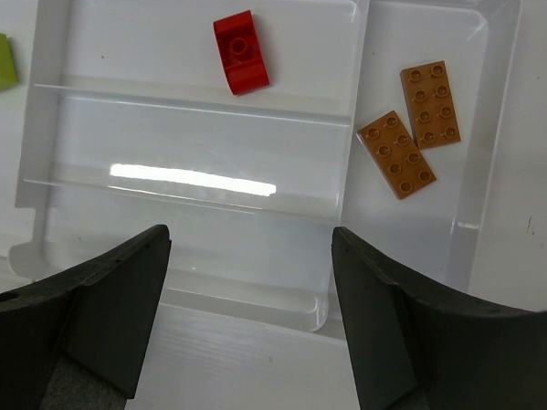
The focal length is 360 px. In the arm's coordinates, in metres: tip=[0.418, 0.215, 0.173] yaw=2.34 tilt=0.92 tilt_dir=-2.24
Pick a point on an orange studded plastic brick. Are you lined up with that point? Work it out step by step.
Orange studded plastic brick: at (387, 140)
Going straight down, the gripper lands at: (286, 218)
Gap right in the image ≈ 0.079 m
Gap up in the image ≈ 0.061 m
Image right, in the arm's axes = (cos(yaw), sin(yaw)) = (cos(2.34), sin(2.34)) = (-0.696, 0.718)
Image up, in the arm's axes = (-sin(yaw), cos(yaw)) = (-0.718, -0.696)
Move = gap right × image right + gap up × image up = 0.079 × (-0.696, 0.718) + 0.061 × (-0.718, -0.696) = (-0.099, 0.014) m
New position = tip + move = (0.418, 0.215) + (-0.099, 0.014) = (0.319, 0.229) m
Distance to move = √((-0.099)² + 0.014²) = 0.100 m
Lined up (within 0.02 m)? 0.100 ≥ 0.02, so no
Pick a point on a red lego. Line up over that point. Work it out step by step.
Red lego: at (235, 33)
Going straight down, the gripper lands at: (286, 218)
Gap right in the image ≈ -0.038 m
Gap up in the image ≈ 0.146 m
Image right, in the arm's axes = (cos(yaw), sin(yaw)) = (cos(2.34), sin(2.34)) = (-0.696, 0.718)
Image up, in the arm's axes = (-sin(yaw), cos(yaw)) = (-0.718, -0.696)
Move = gap right × image right + gap up × image up = -0.038 × (-0.696, 0.718) + 0.146 × (-0.718, -0.696) = (-0.078, -0.129) m
New position = tip + move = (0.418, 0.215) + (-0.078, -0.129) = (0.340, 0.086) m
Distance to move = √((-0.078)² + (-0.129)²) = 0.151 m
Lined up to begin with (within 0.02 m)? 0.151 ≥ 0.02, so no
